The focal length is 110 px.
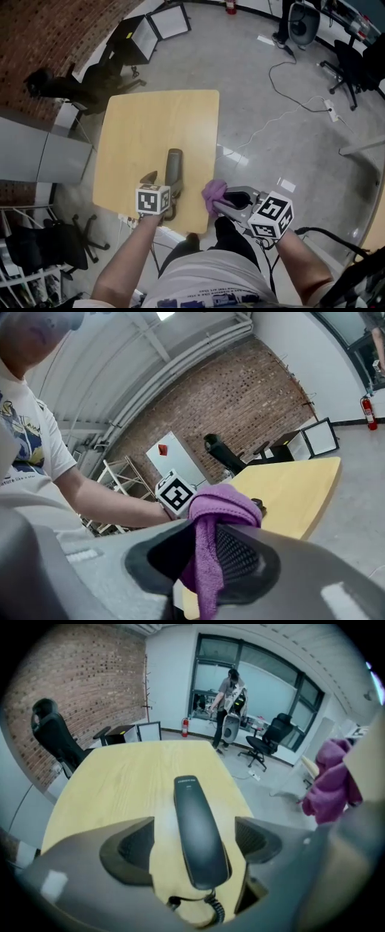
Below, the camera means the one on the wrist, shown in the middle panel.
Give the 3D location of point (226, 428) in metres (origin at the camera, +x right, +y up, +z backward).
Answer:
(0.586, 0.664, -1.865)

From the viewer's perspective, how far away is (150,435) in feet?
7.244

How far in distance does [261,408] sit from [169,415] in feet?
5.571

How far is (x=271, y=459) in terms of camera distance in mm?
1357

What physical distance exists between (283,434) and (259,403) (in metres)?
0.716

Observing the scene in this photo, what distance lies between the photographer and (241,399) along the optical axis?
170.3cm

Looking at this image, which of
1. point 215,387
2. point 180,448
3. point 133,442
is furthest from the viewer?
point 133,442

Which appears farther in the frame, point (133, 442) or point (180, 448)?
point (133, 442)

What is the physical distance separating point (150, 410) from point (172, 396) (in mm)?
514

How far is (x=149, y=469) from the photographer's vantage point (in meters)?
2.356

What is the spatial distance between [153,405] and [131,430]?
0.711 metres

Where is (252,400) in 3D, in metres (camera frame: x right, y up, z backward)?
(1.032, 1.161, -1.663)

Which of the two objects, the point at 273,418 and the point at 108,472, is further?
the point at 108,472

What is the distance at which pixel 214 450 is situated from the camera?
1.196m

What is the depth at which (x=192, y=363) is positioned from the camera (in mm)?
1688

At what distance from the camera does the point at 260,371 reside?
1505 mm

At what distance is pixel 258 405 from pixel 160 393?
1.855m

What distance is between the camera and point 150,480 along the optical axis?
2.407 m

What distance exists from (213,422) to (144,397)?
132.9 centimetres

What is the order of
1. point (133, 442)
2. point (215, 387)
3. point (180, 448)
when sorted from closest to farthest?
point (180, 448) → point (215, 387) → point (133, 442)

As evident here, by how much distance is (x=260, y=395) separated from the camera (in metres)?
1.604

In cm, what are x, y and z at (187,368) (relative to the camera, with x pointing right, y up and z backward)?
(-13.0, 184.0, -174.6)
